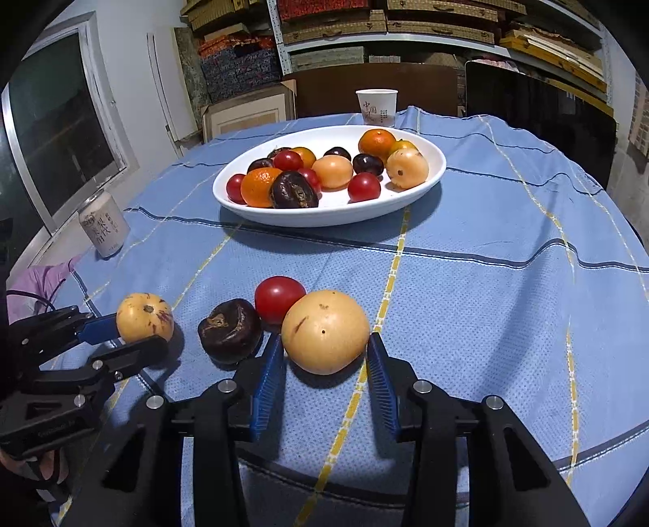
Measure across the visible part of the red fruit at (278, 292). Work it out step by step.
Actual size ≈ 2.9 cm
Edges: (259, 316), (291, 278)
Size in the image = √((291 − 259)² + (316 − 278)²) = 50 px
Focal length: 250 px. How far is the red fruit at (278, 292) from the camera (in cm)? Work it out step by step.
Distance = focal length × actual size / size in the image = 250 × 2.9 / 50 = 14.5 cm
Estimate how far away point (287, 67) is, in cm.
99.4
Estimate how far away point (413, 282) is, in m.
0.161
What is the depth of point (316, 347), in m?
0.103
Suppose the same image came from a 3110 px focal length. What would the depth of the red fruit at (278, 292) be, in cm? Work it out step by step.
Distance = focal length × actual size / size in the image = 3110 × 2.9 / 50 = 180.4 cm
